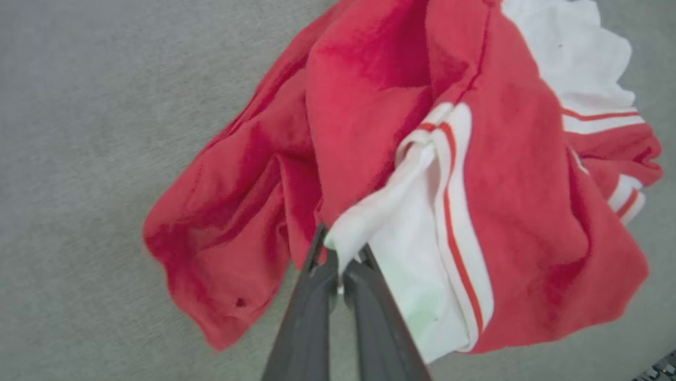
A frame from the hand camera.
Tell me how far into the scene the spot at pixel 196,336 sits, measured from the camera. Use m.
That's 0.187 m.
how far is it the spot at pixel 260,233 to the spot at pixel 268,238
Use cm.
Somewhere around 0.5 cm.
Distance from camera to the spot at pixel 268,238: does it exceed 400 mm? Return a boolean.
False
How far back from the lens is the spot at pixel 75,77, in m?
I'd estimate 0.198 m.
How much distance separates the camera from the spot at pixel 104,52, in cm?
Close to 19.9 cm.
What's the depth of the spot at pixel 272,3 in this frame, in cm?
Roughly 21.7 cm from the viewpoint.
